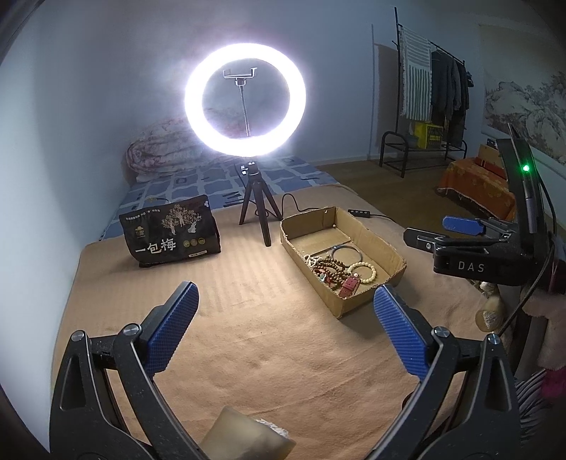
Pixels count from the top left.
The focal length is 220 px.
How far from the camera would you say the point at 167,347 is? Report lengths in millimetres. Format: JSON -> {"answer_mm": 71}
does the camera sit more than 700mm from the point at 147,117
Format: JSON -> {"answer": true}
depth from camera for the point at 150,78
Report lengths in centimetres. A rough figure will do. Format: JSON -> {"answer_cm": 107}
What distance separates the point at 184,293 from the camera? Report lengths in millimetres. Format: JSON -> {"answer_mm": 94}
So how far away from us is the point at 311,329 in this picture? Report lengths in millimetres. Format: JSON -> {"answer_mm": 340}
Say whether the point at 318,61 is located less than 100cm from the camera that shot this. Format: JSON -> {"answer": false}
